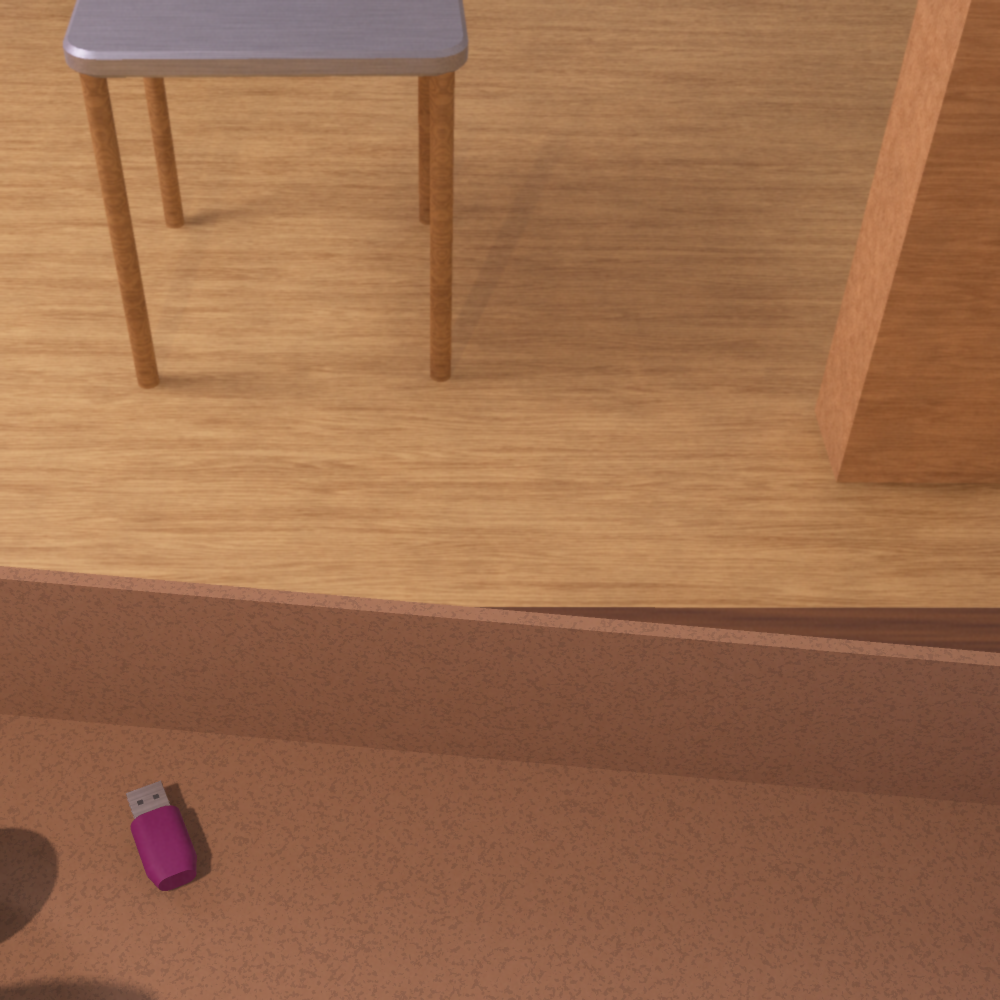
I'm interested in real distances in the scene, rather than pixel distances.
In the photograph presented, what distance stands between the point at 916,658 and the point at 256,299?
160.2cm

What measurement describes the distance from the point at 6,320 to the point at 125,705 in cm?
152.4

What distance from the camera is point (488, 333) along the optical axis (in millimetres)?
1877

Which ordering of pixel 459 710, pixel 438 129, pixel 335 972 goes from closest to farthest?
1. pixel 335 972
2. pixel 459 710
3. pixel 438 129

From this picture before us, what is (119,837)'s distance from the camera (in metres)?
0.448

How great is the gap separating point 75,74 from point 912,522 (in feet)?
5.367

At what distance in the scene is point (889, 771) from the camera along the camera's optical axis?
461mm

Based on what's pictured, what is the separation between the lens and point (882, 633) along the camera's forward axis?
1.732 feet

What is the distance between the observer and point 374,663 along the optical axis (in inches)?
17.51

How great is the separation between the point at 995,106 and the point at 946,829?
1.056 meters

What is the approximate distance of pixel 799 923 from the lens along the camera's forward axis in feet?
1.423

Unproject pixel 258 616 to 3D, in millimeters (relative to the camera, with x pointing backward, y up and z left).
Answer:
(-434, -37, 77)

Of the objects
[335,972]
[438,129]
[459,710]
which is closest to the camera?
[335,972]

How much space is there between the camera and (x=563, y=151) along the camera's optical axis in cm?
224.5

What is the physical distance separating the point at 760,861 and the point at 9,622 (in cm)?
25.9

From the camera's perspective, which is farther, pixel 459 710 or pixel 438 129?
pixel 438 129

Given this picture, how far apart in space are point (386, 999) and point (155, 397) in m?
1.432

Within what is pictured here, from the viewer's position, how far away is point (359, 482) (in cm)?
165.1

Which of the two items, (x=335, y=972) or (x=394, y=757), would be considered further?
(x=394, y=757)

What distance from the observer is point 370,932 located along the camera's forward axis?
16.78 inches

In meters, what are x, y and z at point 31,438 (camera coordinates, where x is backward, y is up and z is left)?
(-1.688, 0.076, 0.580)

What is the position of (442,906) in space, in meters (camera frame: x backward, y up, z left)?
(-0.434, -0.129, 0.018)

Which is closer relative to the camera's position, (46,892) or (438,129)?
(46,892)
